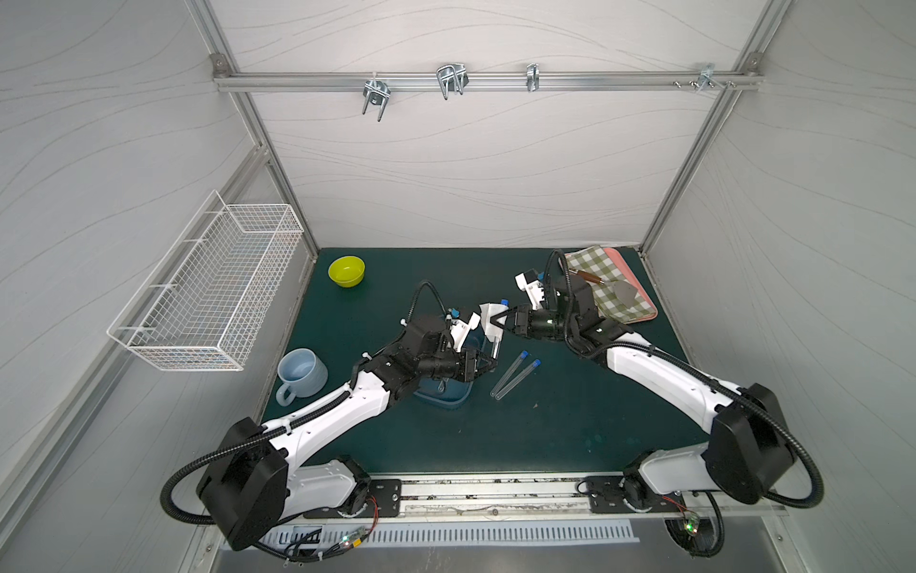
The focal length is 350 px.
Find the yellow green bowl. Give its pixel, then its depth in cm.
(348, 271), 114.0 cm
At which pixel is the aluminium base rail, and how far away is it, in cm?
(453, 497), 76.5 cm
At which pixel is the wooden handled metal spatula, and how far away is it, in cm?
(627, 291), 110.4 cm
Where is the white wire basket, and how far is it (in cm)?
(208, 301), 70.0 cm
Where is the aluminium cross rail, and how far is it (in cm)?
(222, 81), 78.5 cm
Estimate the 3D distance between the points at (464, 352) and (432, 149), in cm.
59.2
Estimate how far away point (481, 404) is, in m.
0.884
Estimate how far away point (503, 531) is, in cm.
71.9
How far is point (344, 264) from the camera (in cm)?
112.8
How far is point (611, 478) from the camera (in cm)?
77.4
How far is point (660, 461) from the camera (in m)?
0.613
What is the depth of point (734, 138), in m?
0.893
